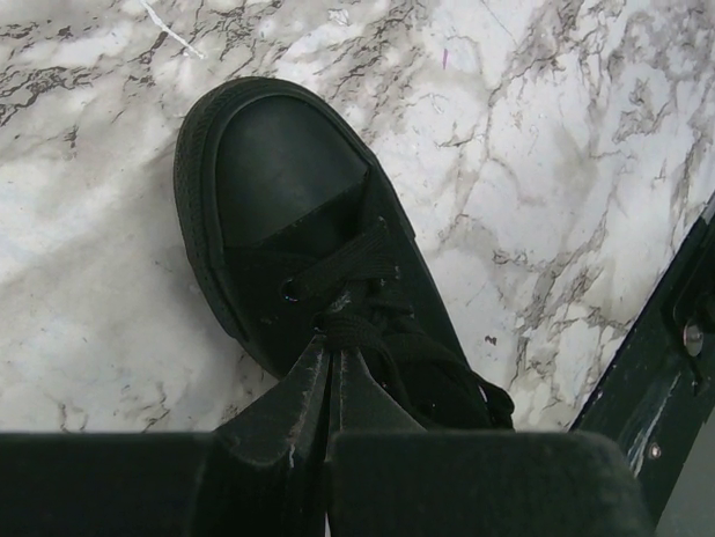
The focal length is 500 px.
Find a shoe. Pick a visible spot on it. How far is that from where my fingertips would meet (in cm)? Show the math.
Where the fingertips would meet: pixel (334, 347), depth: about 14.9 cm
Shoe: pixel (304, 255), depth: about 16.8 cm
Forward = object depth - fingertip depth = 16.8 - 14.9 = 1.9 cm
Right of the fingertips: about -1.1 cm
Down from the fingertips: about -2.8 cm
Distance = sqrt(forward^2 + right^2 + down^2) = sqrt(1.9^2 + (-1.1)^2 + (-2.8)^2) = 3.6 cm
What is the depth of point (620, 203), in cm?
35.7
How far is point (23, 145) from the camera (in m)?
0.17
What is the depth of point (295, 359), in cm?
18.0
